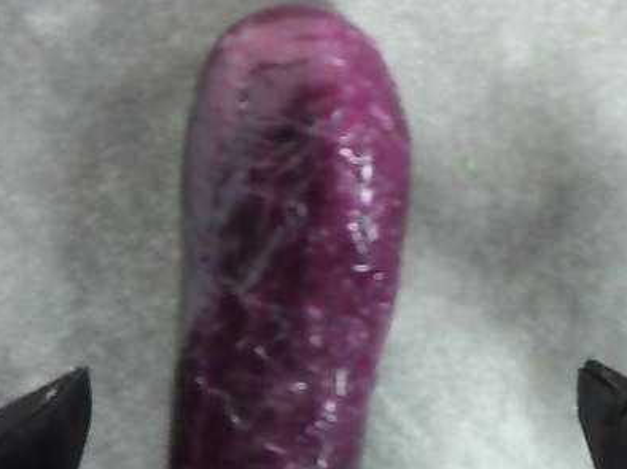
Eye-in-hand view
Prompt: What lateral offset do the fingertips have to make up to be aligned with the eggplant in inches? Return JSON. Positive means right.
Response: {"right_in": -0.3}

